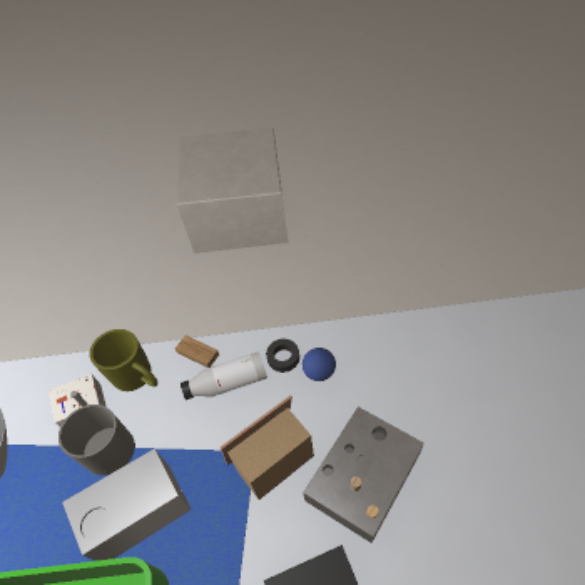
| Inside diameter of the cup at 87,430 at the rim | 7 centimeters |
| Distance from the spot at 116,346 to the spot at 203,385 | 17 centimeters |
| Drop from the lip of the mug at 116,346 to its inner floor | 8 centimeters |
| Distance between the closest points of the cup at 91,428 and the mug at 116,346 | 6 centimeters |
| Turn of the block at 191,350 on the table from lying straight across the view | 30 deg |
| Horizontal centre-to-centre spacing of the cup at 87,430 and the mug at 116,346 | 14 centimeters |
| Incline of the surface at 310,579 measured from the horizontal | 0 deg |
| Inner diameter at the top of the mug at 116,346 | 7 centimeters |
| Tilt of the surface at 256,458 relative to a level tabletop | 0 deg |
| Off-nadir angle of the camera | 37 deg |
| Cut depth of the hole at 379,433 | 2 centimeters |
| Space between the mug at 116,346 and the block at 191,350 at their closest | 5 centimeters |
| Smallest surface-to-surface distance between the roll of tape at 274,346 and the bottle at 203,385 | 1 centimeter |
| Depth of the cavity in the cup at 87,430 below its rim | 8 centimeters |
